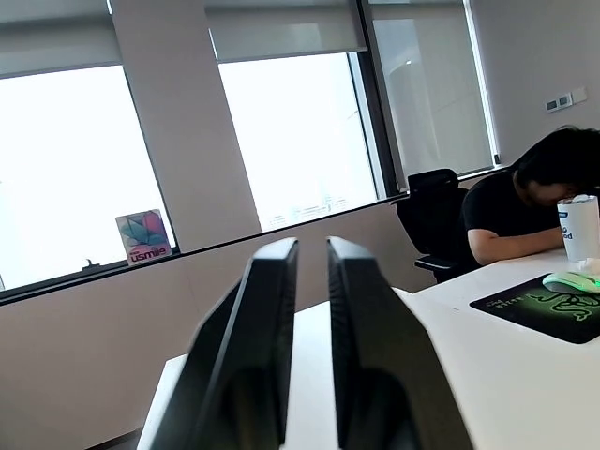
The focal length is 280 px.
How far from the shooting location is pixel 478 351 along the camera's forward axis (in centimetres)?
48.0

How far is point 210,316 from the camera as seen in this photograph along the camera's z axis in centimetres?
7.0

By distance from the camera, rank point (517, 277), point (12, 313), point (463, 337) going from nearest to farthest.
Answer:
point (463, 337) → point (517, 277) → point (12, 313)

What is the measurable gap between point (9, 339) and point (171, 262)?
2.777ft

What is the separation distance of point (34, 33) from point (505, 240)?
7.904ft

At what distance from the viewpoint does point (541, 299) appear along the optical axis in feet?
1.894

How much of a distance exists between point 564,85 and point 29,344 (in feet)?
11.592

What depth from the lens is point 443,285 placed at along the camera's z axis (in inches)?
30.73

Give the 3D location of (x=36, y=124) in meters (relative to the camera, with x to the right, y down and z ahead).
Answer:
(-1.458, -0.614, 1.524)

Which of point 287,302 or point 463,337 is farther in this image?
point 463,337

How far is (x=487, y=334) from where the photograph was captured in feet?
1.696

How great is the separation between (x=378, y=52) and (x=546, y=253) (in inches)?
79.11

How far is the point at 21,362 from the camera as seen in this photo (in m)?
1.433

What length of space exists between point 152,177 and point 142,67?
599mm

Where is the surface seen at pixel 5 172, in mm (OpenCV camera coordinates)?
(-1601, -350, 1495)

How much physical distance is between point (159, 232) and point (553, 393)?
1.722 m

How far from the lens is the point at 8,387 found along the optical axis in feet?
4.683

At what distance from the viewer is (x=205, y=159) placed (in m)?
1.692

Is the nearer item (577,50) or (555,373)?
(555,373)

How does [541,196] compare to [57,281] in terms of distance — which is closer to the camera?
[541,196]

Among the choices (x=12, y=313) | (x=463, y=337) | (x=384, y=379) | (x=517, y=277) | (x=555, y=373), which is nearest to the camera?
(x=384, y=379)

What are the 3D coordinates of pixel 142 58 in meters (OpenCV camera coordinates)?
(-0.909, -0.996, 1.582)

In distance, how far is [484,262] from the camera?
34.93 inches
